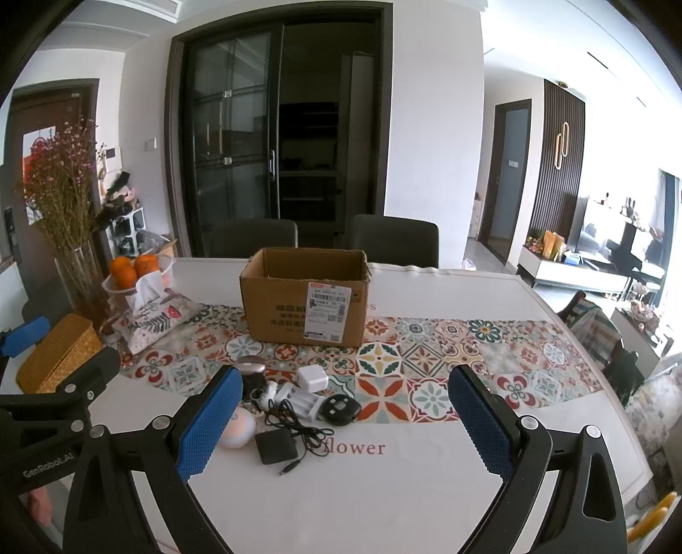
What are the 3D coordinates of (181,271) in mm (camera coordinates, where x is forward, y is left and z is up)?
(802, 576, 78)

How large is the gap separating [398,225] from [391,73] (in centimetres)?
104.2

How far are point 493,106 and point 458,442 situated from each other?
13.780 feet

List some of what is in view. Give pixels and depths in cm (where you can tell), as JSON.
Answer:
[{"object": "silver-topped gadget", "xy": [252, 365], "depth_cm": 43.6}, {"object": "white plug cube", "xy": [312, 379], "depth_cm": 40.9}, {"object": "patterned runner", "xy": [470, 359]}, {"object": "black adapter", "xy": [276, 445], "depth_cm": 30.9}, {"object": "open cardboard box", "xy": [307, 302], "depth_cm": 46.6}, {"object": "round pinkish puck", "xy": [239, 428], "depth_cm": 32.0}]

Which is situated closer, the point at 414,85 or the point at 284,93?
the point at 414,85

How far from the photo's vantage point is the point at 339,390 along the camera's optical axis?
43.4 cm

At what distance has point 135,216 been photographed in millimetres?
1520

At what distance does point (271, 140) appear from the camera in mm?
1474

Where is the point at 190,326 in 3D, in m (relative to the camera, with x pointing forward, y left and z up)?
(0.557, 0.373, -0.080)

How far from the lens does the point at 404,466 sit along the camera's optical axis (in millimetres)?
310

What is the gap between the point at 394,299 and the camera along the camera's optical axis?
0.695m

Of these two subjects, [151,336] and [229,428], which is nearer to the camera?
[229,428]

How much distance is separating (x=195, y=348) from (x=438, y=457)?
0.511 meters

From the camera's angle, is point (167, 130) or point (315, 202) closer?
point (167, 130)

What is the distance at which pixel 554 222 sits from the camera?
2.194 m

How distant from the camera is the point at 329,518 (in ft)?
0.795

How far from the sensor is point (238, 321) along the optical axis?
587mm

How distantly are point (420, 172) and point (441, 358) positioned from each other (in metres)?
1.330
